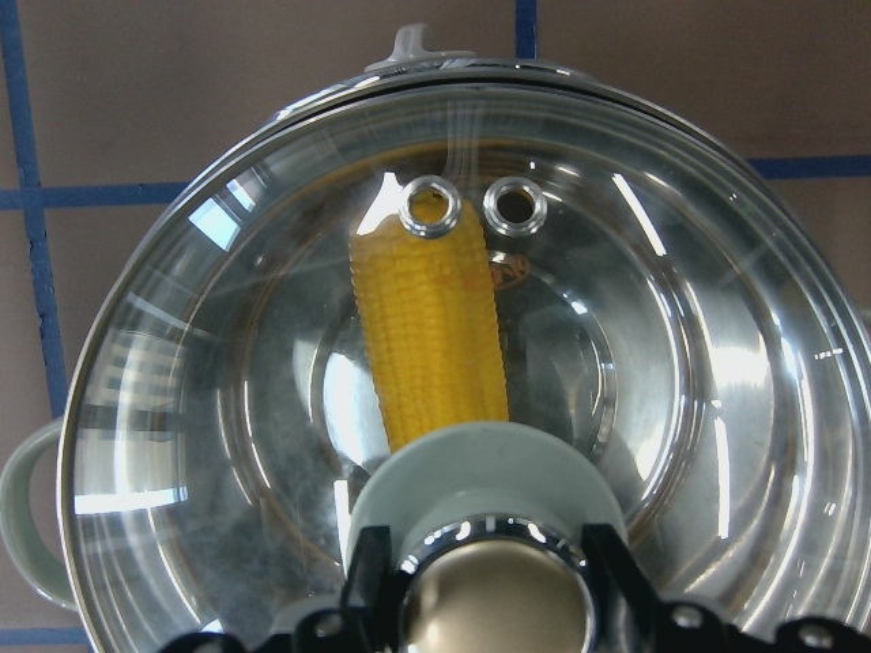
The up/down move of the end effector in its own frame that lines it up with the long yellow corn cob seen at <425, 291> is 2.6 inches up.
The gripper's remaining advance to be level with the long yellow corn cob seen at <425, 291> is 2.5 inches.
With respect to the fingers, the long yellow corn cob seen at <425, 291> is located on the left.
